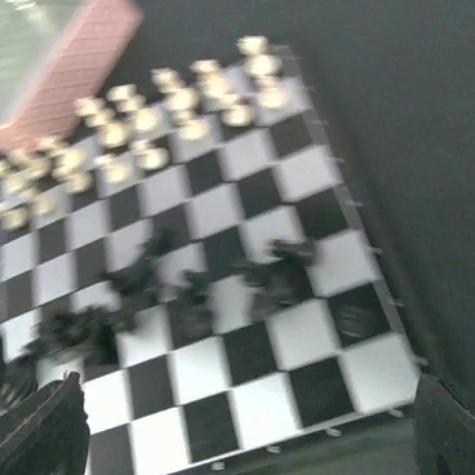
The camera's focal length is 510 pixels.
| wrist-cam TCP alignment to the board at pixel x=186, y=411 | left 32 mm; down 140 mm |
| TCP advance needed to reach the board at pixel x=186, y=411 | 136 mm |
